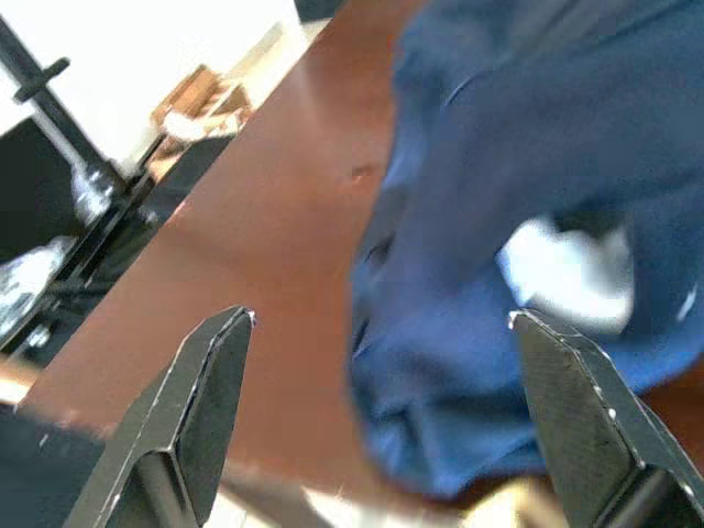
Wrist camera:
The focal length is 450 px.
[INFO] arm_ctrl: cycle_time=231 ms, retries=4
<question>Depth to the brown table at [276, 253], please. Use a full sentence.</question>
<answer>As far as I can tell, the brown table at [276, 253] is 30.4 cm from the camera.</answer>
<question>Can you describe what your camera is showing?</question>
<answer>A crumpled blue cloth lies on a shiny brown tabletop between two dark gripper fingers, with black equipment, clear plastic and a wooden object in the blurry background.</answer>
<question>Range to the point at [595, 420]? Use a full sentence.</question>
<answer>The point at [595, 420] is at a depth of 7.4 cm.</answer>
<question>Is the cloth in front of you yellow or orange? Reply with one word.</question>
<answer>Blue</answer>
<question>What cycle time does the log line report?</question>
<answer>The log line reports a cycle time of 231 ms.</answer>
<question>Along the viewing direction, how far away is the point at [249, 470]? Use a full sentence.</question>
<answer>The point at [249, 470] has a depth from the camera of 20.0 cm.</answer>
